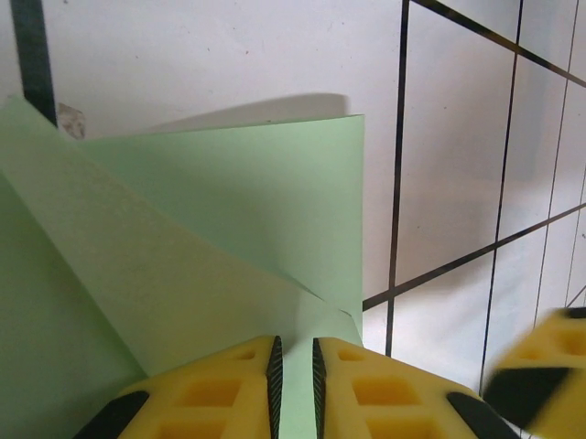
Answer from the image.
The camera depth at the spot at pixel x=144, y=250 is 3 inches.
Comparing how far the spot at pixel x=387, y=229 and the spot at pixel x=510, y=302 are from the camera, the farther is the spot at pixel x=510, y=302.
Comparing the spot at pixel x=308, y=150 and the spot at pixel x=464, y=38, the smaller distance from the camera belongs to the spot at pixel x=308, y=150.
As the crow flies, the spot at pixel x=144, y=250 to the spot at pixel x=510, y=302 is 9 inches.
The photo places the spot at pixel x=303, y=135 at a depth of 4 inches.
